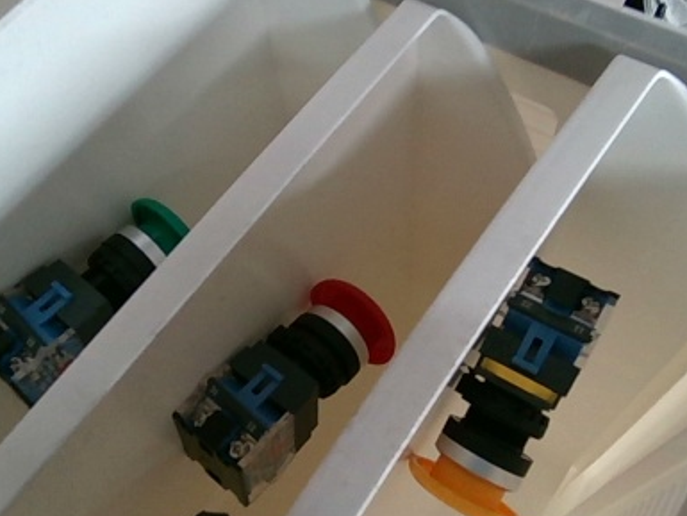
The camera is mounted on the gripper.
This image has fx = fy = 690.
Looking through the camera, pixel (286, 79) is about 0.27 m away.
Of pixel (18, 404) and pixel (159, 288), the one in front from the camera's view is pixel (159, 288).
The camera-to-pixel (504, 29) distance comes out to 0.21 m.
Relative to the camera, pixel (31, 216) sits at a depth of 0.22 m.
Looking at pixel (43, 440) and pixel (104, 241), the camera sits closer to pixel (43, 440).
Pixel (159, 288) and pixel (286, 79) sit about 0.12 m from each other.
